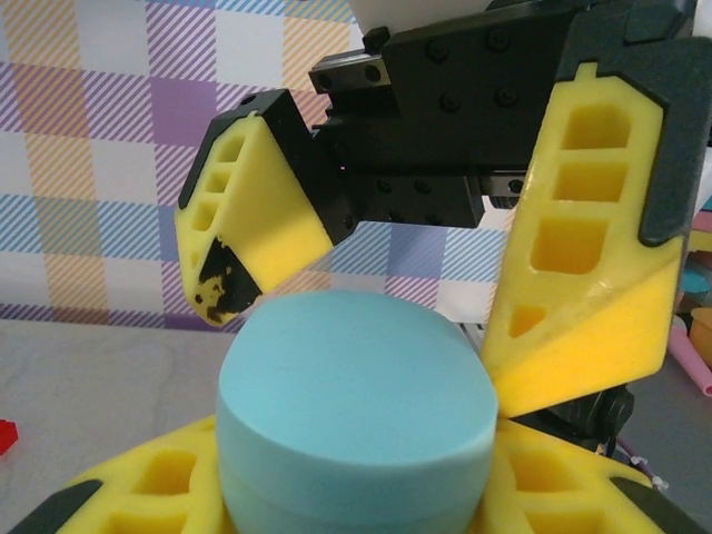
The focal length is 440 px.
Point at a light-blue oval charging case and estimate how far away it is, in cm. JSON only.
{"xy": [354, 425], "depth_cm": 5.0}
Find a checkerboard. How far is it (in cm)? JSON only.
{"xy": [115, 86], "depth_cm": 58.5}
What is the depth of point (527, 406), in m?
0.076
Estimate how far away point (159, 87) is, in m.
0.588
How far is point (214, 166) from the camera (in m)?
0.137
